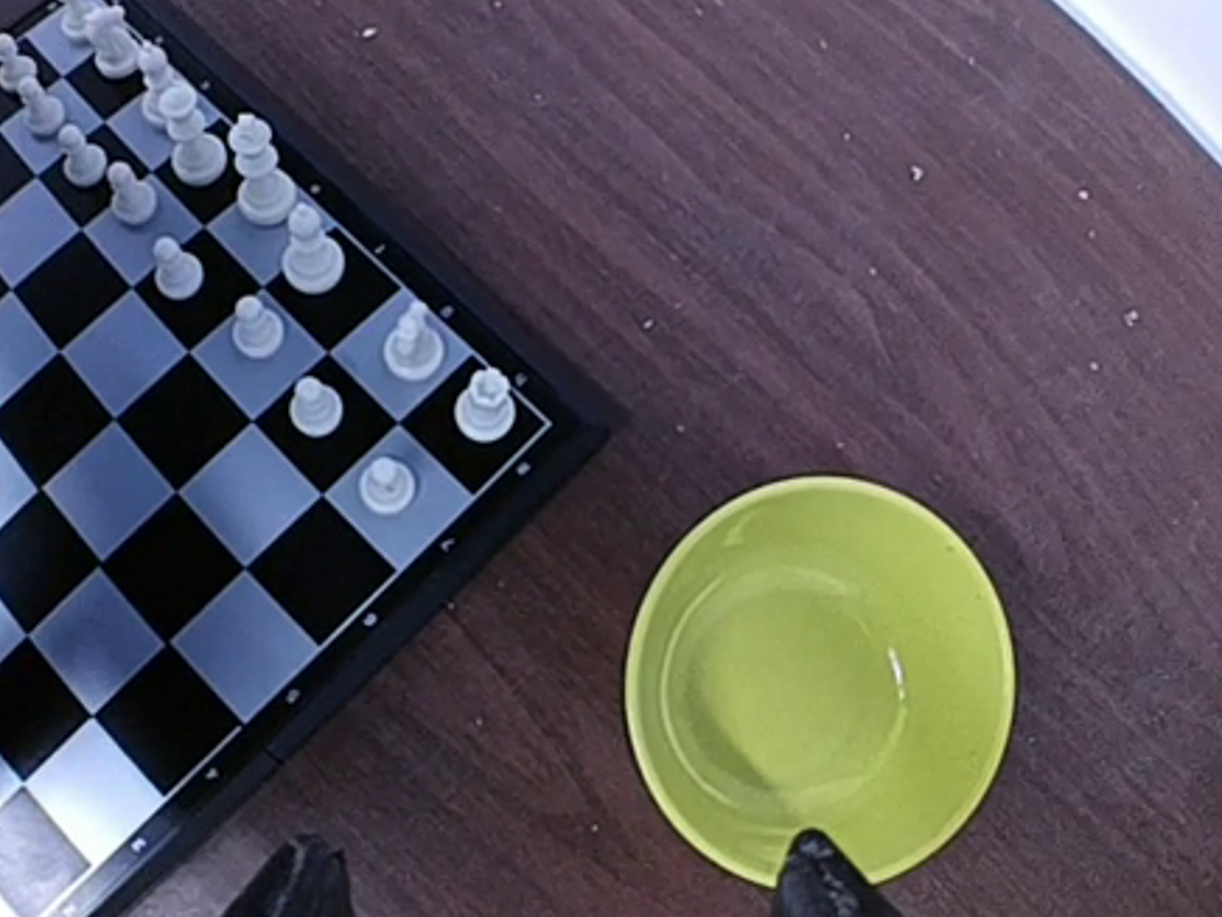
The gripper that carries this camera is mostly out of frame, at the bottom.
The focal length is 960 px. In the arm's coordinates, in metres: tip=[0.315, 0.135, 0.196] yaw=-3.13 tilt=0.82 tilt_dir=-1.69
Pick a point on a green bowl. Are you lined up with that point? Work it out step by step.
Green bowl: pixel (819, 680)
Where the gripper would land, going straight down: (478, 799)
Gap right in the image ≈ 0.103 m
Gap up in the image ≈ 0.033 m
Image right, in the arm's axes = (cos(yaw), sin(yaw)) = (cos(-3.13), sin(-3.13)) = (-1.000, -0.012)
Image up, in the arm's axes = (-sin(yaw), cos(yaw)) = (0.012, -1.000)
Move = gap right × image right + gap up × image up = 0.103 × (-1.000, -0.012) + 0.033 × (0.012, -1.000) = (-0.103, -0.034) m
New position = tip + move = (0.315, 0.135) + (-0.103, -0.034) = (0.212, 0.101) m
Length of the move = √((-0.103)² + (-0.034)²) = 0.108 m
Lined up (within 0.02 m)? 0.108 ≥ 0.02, so no
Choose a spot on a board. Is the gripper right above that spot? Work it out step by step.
Board: pixel (141, 587)
Where the gripper would land, going straight down: (478, 799)
Gap right in the image ≈ -0.100 m
Gap up in the image ≈ 0.058 m
Image right, in the arm's axes = (cos(yaw), sin(yaw)) = (cos(-3.13), sin(-3.13)) = (-1.000, -0.012)
Image up, in the arm's axes = (-sin(yaw), cos(yaw)) = (0.012, -1.000)
Move = gap right × image right + gap up × image up = -0.100 × (-1.000, -0.012) + 0.058 × (0.012, -1.000) = (0.101, -0.057) m
New position = tip + move = (0.315, 0.135) + (0.101, -0.057) = (0.416, 0.078) m
Length of the move = √(0.101² + (-0.057)²) = 0.116 m
Lined up (within 0.02 m)? 0.116 ≥ 0.02, so no
